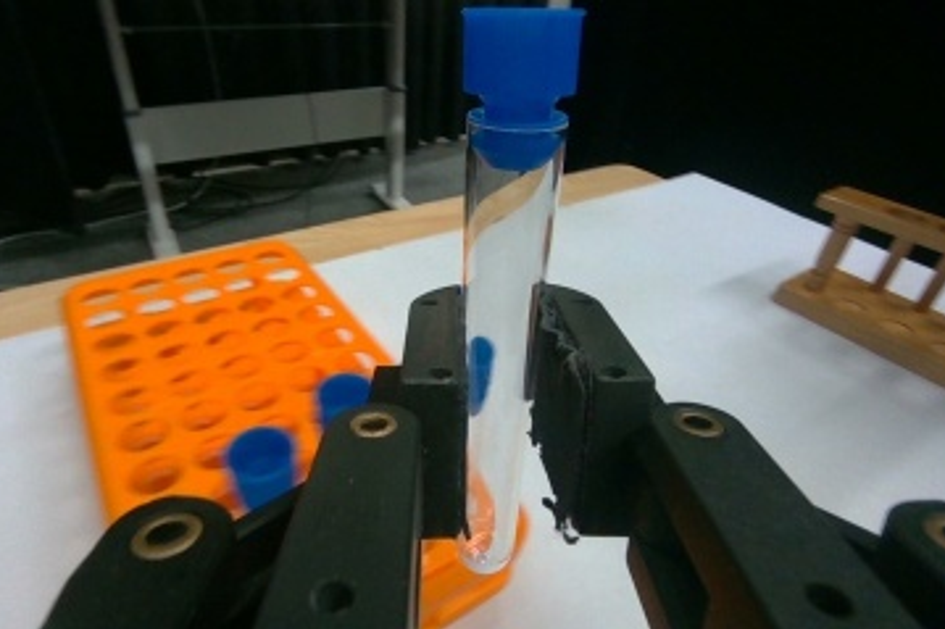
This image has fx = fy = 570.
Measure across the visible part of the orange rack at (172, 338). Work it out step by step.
Actual span ≈ 12.4 cm
Edges: (85, 409), (379, 349)
Apparent span = √((379 − 85)² + (409 − 349)²) = 300 px
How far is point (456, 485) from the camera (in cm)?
8.4
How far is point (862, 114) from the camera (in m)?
0.968
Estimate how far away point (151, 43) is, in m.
1.591
